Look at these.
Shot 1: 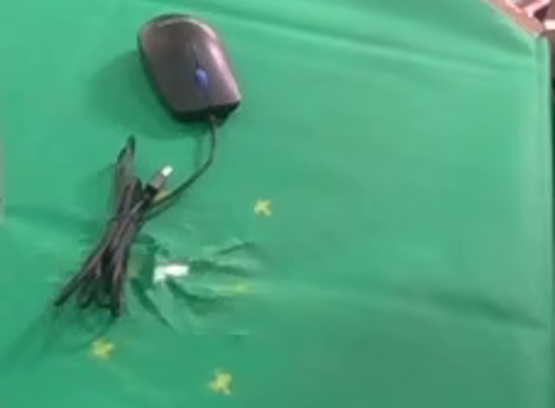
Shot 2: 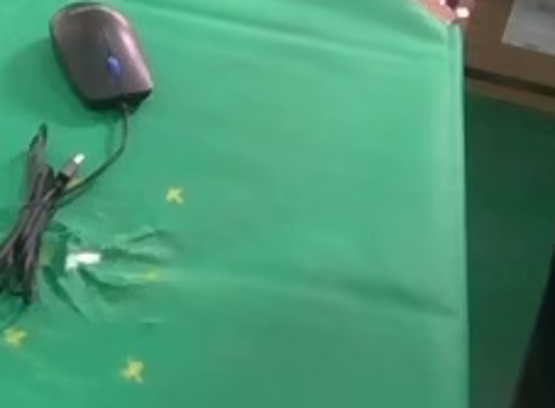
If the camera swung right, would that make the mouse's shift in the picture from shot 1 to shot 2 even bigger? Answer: yes
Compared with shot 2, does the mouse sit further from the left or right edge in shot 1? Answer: left
